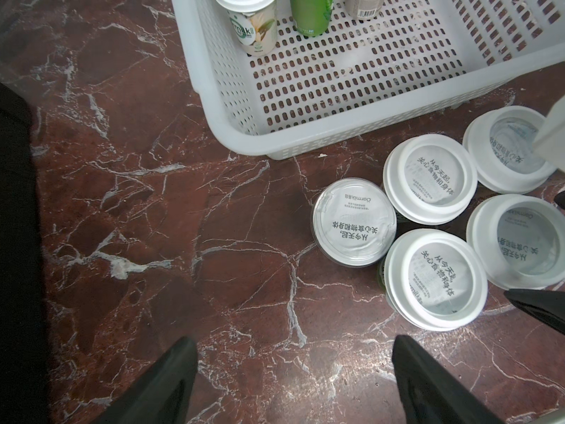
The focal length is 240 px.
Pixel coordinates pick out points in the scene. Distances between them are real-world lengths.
Between the point at (101,375) and the point at (169,33), the distance is 38.6 cm.
The picture puts the point at (101,375) at a depth of 24.3 cm.
Depth-wise, of the point at (335,392) and the point at (109,245), the nearer is the point at (335,392).
Measured from the camera, the point at (169,33) is 32.7 cm away.
Between the point at (335,392) and the point at (164,288), the distance is 19.8 cm.
